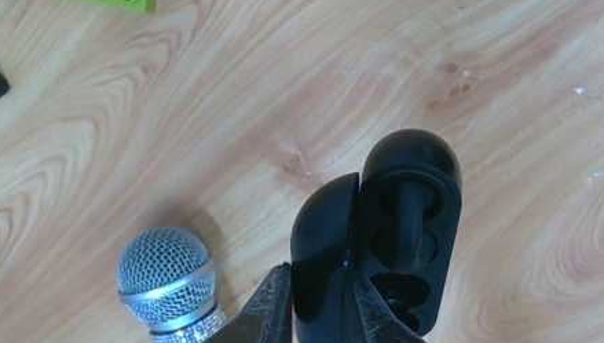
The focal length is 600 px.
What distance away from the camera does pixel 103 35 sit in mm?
327

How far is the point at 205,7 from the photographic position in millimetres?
309

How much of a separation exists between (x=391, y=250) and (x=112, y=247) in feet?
0.824

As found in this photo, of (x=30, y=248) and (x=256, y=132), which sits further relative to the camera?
(x=30, y=248)

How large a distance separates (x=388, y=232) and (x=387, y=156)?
0.018m

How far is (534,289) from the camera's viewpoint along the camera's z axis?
0.290 m

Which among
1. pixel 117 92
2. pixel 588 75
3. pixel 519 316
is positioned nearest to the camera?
pixel 588 75

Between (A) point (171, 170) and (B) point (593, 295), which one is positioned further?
(A) point (171, 170)

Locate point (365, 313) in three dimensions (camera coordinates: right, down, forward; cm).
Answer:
(1.2, 2.6, 10.8)

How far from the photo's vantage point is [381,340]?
94mm

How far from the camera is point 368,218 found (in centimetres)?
14.2

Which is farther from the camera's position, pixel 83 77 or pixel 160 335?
pixel 83 77

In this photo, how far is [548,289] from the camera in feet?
0.946

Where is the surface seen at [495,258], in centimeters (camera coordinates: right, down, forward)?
(9.7, 4.4, 29.3)

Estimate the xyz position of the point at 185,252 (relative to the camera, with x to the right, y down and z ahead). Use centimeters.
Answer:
(-5.9, 4.1, 30.1)

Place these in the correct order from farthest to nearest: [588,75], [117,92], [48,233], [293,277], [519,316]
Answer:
[48,233], [117,92], [519,316], [588,75], [293,277]

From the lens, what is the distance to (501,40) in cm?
27.4

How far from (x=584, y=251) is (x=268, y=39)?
0.186 m

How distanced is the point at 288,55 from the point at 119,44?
9.5 centimetres

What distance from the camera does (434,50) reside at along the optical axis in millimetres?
283

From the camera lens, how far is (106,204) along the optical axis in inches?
13.68

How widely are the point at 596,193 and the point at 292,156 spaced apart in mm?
149
